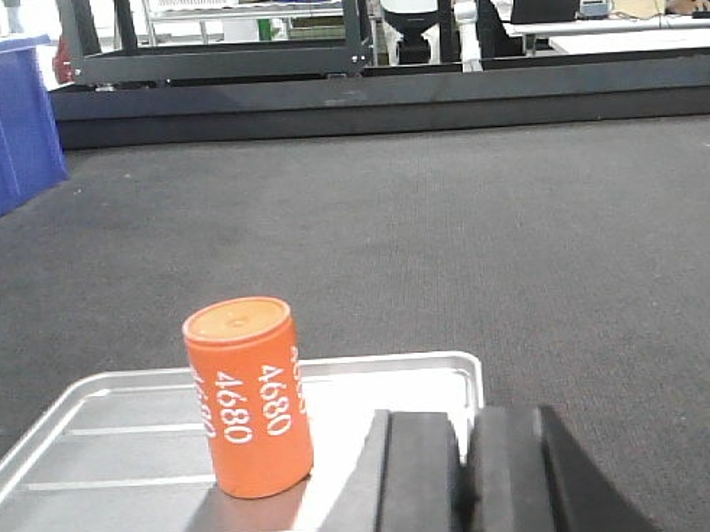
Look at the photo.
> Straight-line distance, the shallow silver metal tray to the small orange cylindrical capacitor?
About 10.2 cm.
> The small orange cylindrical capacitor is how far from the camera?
About 30.4 cm.
